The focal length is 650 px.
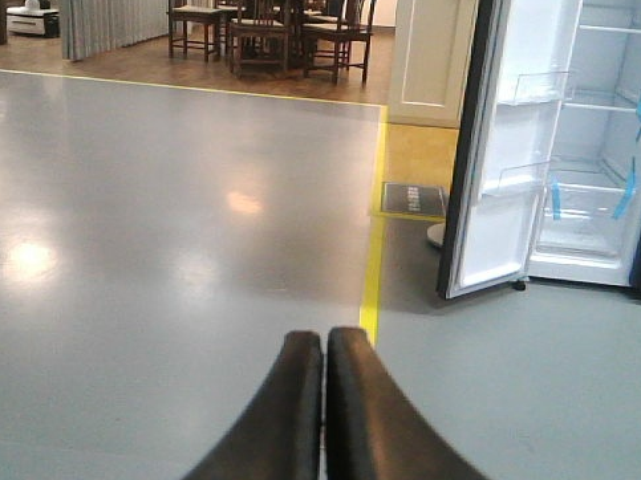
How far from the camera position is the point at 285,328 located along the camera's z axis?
1.897m

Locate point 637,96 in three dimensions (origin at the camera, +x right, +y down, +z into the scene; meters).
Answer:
(1.074, -0.489, 2.221)

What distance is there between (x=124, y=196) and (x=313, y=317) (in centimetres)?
125.8

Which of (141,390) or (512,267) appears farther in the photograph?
(512,267)

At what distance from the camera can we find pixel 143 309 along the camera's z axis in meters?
1.946

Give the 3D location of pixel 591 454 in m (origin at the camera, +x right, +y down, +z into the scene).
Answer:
(0.604, 0.479, 1.490)

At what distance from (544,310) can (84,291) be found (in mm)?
1440

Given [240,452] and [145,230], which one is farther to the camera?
[145,230]

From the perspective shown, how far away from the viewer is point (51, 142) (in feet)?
11.483

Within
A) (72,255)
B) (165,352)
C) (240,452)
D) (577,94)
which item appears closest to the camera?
(240,452)

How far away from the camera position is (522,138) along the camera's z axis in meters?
1.932

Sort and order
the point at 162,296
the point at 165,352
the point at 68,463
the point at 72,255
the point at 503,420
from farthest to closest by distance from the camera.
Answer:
the point at 72,255 > the point at 162,296 > the point at 165,352 > the point at 503,420 > the point at 68,463

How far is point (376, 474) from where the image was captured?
74 millimetres

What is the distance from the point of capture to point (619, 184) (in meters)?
2.321

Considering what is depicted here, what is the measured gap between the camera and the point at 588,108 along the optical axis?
2450 millimetres

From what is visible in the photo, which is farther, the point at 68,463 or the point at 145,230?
the point at 145,230

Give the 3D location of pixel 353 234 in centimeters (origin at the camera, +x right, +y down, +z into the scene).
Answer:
(13.1, -2.3, 258.9)

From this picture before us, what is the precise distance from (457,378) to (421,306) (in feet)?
1.242

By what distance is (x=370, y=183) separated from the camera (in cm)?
319.3

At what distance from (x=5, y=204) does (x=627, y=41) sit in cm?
245.1

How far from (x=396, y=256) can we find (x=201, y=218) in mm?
809

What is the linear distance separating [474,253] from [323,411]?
1961 millimetres

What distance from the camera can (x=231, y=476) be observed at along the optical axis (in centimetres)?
7.3
